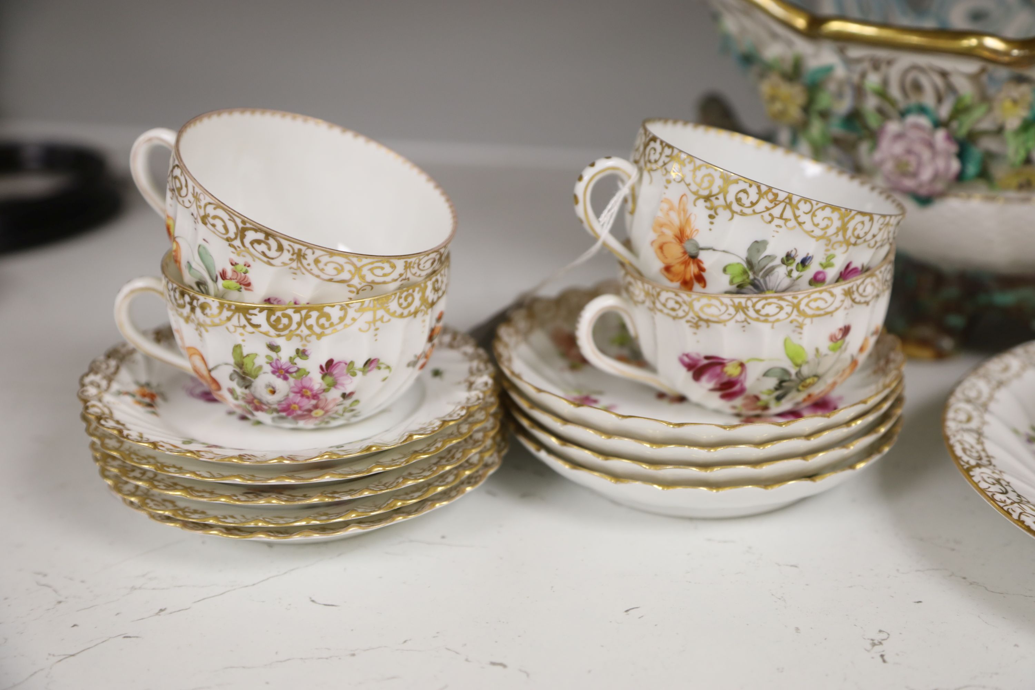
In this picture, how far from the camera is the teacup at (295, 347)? It's 0.449m away.
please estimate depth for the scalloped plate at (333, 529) Looks like 0.445m.
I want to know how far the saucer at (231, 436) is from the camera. The depth is 0.475m.
